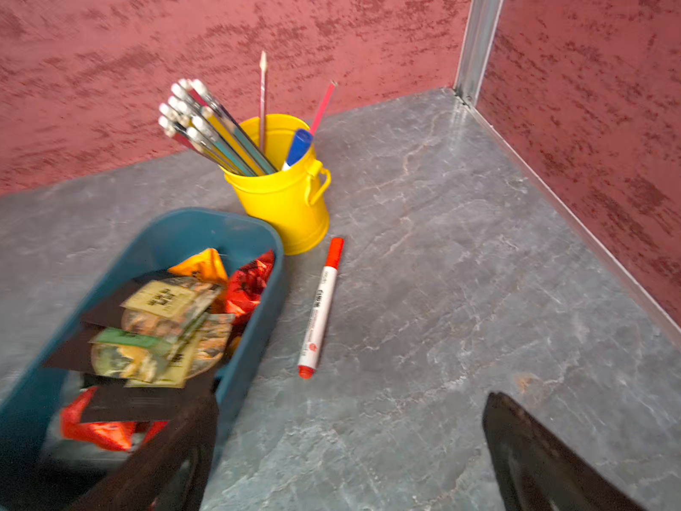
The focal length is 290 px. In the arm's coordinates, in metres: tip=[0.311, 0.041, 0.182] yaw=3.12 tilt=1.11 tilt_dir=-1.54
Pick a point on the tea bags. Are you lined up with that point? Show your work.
Tea bags: at (164, 318)
Going straight down, the gripper lands at: (371, 453)
Gap right in the picture ~ -0.169 m
Gap up in the picture ~ 0.085 m
Picture right, in the arm's axes = (cos(yaw), sin(yaw)) = (cos(3.12), sin(3.12)) = (-1.000, 0.022)
Picture up, in the arm's axes = (-sin(yaw), cos(yaw)) = (-0.022, -1.000)
Move = gap right * picture right + gap up * picture up = -0.169 * (-1.000, 0.022) + 0.085 * (-0.022, -1.000) = (0.167, -0.089) m
Target = tip + move = (0.311, 0.041) + (0.167, -0.089) = (0.478, -0.048) m
Distance to move = sqrt(0.167**2 + (-0.089)**2) = 0.189 m
Lined up (within 0.02 m)? 0.189 >= 0.02, so no
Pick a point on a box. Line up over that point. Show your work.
Box: at (191, 219)
Going straight down, the gripper lands at: (371, 453)
Gap right in the picture ~ -0.185 m
Gap up in the picture ~ 0.195 m
Picture right, in the arm's axes = (cos(yaw), sin(yaw)) = (cos(3.12), sin(3.12)) = (-1.000, 0.022)
Picture up, in the arm's axes = (-sin(yaw), cos(yaw)) = (-0.022, -1.000)
Move = gap right * picture right + gap up * picture up = -0.185 * (-1.000, 0.022) + 0.195 * (-0.022, -1.000) = (0.181, -0.199) m
Target = tip + move = (0.311, 0.041) + (0.181, -0.199) = (0.492, -0.158) m
Distance to move = sqrt(0.181**2 + (-0.199)**2) = 0.269 m
Lined up before moving (within 0.02 m)? 0.269 >= 0.02, so no
